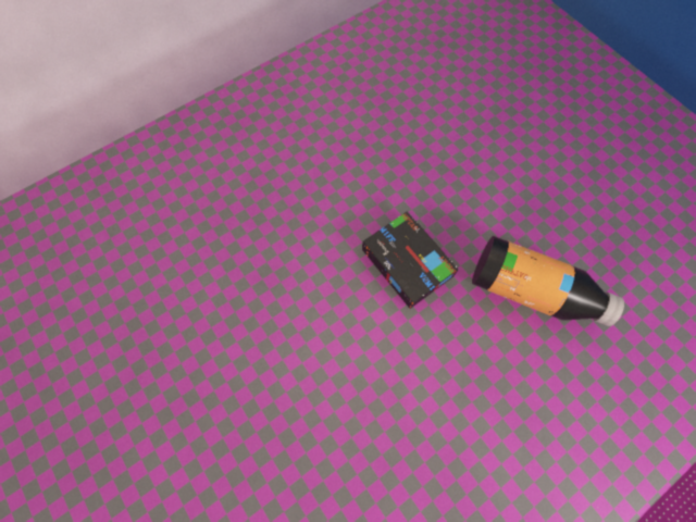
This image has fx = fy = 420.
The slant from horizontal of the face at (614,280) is 0°.
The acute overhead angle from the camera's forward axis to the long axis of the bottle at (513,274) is 66°.
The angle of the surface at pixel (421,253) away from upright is 90°.
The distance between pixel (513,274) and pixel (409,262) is 9.9 cm.
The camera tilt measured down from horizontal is 69°.
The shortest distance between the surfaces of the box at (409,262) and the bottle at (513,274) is 1.8 cm.
